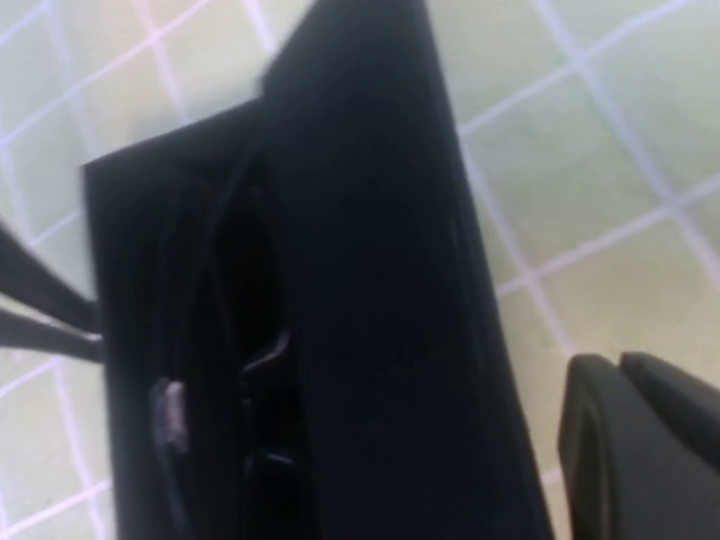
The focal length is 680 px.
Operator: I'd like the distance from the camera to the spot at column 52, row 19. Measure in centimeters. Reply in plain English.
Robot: About 27.7 centimetres from the camera.
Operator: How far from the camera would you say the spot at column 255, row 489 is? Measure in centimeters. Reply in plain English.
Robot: 17.5 centimetres or so.
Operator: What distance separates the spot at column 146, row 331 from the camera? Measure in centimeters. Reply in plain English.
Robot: That's 18.4 centimetres.
